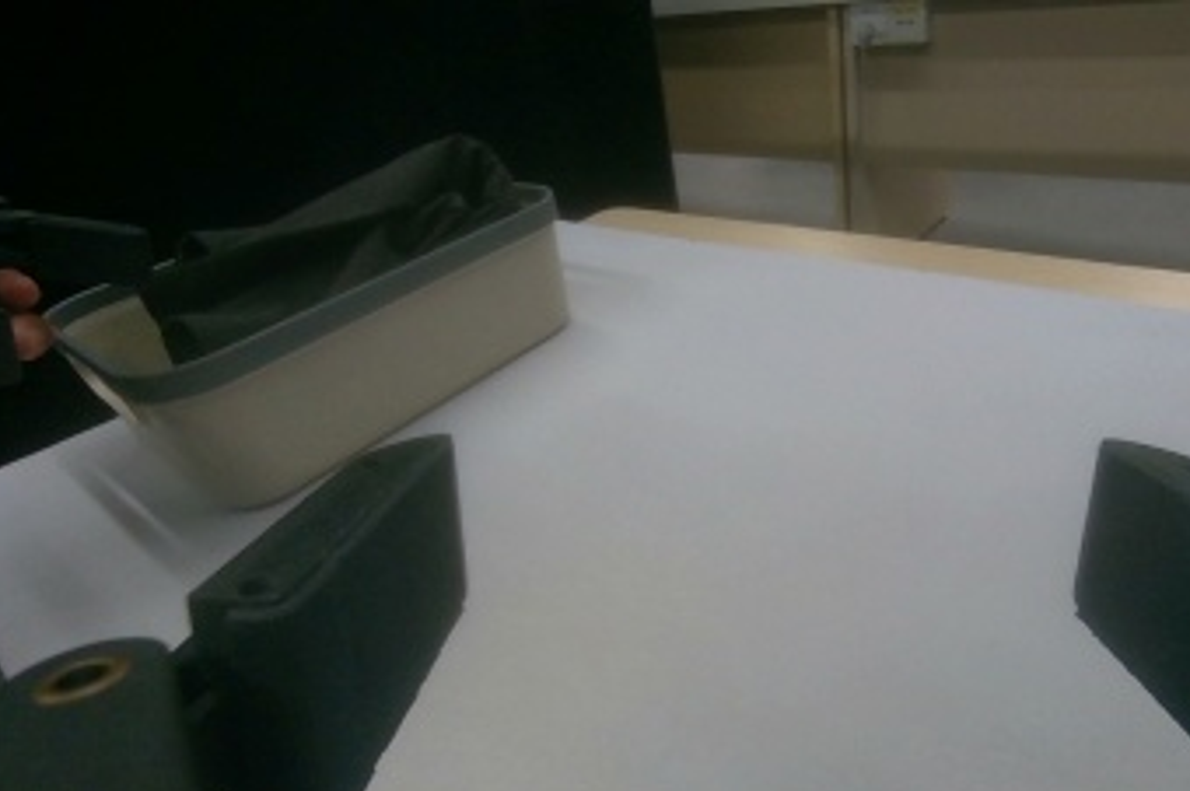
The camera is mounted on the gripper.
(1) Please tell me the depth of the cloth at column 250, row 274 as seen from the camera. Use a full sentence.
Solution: Measured from the camera, the cloth at column 250, row 274 is 15.9 inches away.
